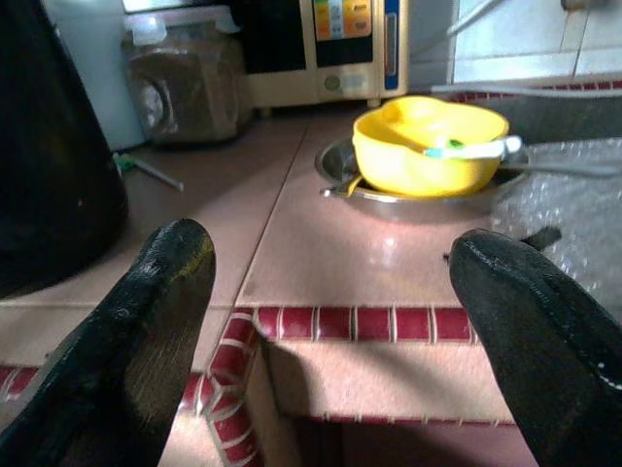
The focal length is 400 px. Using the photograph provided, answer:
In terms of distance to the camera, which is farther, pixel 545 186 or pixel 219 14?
pixel 219 14

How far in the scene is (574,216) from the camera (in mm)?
227

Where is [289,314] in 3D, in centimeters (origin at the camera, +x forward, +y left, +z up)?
(20.7, 1.3, -4.4)

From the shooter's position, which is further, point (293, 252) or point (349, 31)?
point (349, 31)

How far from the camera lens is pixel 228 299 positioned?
0.718 ft

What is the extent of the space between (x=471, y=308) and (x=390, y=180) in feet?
0.568

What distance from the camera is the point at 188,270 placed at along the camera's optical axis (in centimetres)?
8.3

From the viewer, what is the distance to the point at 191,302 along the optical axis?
86 mm

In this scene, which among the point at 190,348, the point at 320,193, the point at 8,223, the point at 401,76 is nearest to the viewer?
the point at 190,348

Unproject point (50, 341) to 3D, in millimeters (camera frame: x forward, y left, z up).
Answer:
(203, 137, -57)

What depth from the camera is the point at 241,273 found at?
0.237 meters

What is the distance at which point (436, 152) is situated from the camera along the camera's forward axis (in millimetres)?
227

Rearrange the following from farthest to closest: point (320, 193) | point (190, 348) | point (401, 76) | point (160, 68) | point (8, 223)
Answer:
point (401, 76), point (160, 68), point (320, 193), point (8, 223), point (190, 348)

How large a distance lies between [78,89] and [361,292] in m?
0.233

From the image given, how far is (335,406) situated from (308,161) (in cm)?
23.4

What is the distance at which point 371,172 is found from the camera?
0.269 metres

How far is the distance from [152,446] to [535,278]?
0.076 m

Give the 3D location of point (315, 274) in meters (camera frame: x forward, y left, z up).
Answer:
(0.232, -0.001, -0.026)

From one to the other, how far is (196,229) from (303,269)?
0.143 metres

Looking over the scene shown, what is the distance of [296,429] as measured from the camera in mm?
272

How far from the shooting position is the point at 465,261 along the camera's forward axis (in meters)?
0.097

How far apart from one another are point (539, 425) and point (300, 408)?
183mm

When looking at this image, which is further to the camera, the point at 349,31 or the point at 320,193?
the point at 349,31
